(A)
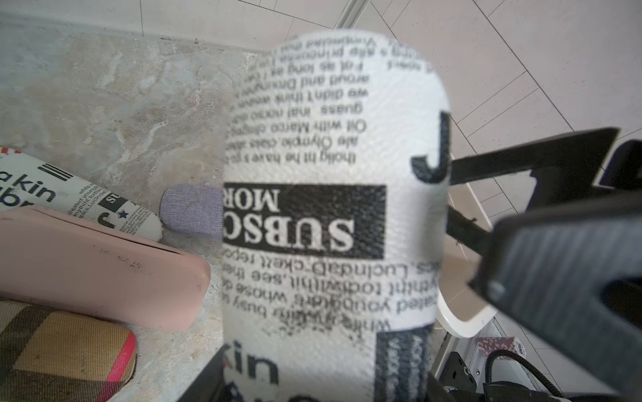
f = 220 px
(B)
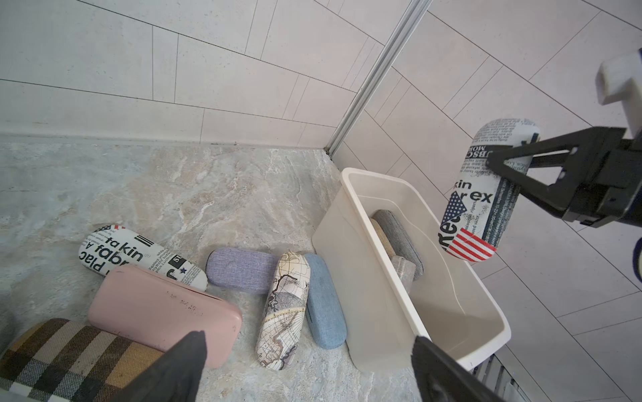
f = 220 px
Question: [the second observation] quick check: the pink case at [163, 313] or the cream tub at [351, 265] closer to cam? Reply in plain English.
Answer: Of the two, the pink case at [163, 313] and the cream tub at [351, 265], the one nearest the camera is the pink case.

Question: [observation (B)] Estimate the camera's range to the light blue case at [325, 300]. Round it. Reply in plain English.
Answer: Looking through the camera, the light blue case at [325, 300] is about 39 centimetres away.

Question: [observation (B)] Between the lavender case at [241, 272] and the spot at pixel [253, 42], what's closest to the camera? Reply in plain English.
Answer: Measured from the camera, the closer of the lavender case at [241, 272] and the spot at pixel [253, 42] is the lavender case at [241, 272].

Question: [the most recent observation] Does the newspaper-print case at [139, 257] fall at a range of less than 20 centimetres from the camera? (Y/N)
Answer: N

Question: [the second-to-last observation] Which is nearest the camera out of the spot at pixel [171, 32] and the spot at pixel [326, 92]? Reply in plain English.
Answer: Of the spot at pixel [326, 92] and the spot at pixel [171, 32], the one nearer the lens is the spot at pixel [326, 92].

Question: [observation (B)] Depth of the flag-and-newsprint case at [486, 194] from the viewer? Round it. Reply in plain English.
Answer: From the look of it, the flag-and-newsprint case at [486, 194] is 27 centimetres from the camera.

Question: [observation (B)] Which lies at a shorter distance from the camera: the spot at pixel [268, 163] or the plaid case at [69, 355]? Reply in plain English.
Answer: Of the spot at pixel [268, 163] and the plaid case at [69, 355], the camera is closer to the plaid case at [69, 355].

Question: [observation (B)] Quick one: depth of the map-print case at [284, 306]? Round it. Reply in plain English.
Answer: Along the camera's viewing axis, the map-print case at [284, 306] is 34 centimetres out.

